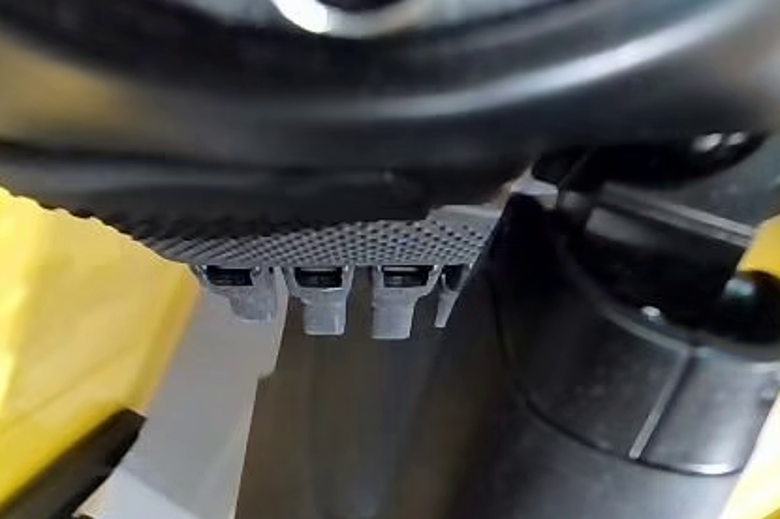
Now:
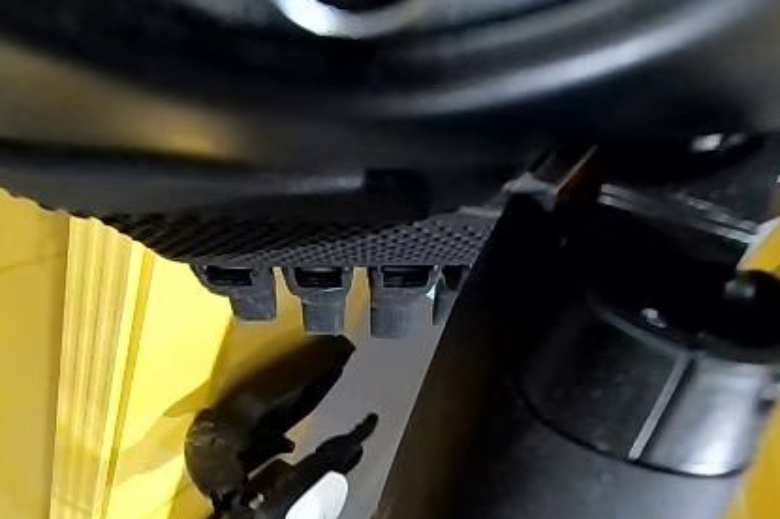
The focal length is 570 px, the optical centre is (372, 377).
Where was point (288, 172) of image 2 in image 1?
on the gripper
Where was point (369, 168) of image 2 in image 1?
on the gripper
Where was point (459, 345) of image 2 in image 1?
on the gripper
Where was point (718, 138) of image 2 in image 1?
on the gripper
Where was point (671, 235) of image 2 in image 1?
on the gripper
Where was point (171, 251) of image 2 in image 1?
on the gripper
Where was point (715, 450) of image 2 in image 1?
on the gripper
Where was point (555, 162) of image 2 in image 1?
on the gripper
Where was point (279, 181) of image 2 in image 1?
on the gripper
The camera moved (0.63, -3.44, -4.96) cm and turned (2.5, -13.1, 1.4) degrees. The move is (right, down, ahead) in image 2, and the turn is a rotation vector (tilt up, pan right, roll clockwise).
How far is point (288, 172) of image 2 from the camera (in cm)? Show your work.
In image 1: it moves with the camera, so can't triangulate
Depth by eye ≈ 6.3 cm
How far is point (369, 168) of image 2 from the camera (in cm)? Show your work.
In image 1: it moves with the camera, so can't triangulate
Depth by eye ≈ 6.2 cm
